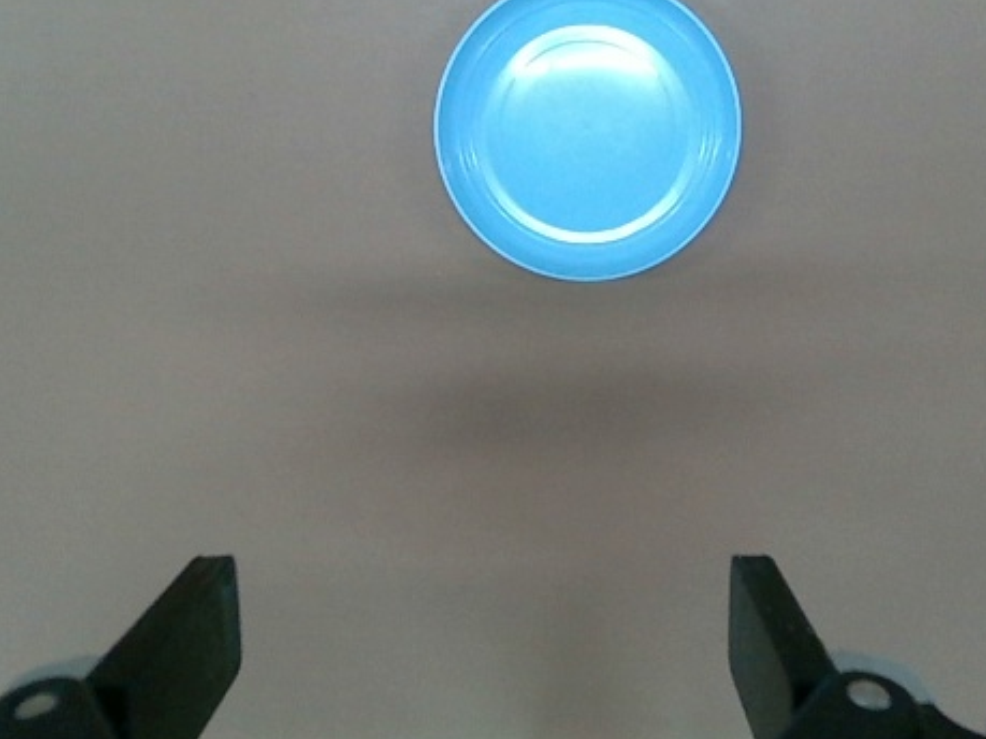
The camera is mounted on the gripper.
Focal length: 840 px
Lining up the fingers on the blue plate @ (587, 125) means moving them 4 centimeters right and 12 centimeters up.
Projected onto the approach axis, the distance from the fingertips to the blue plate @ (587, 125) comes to 40 centimeters.
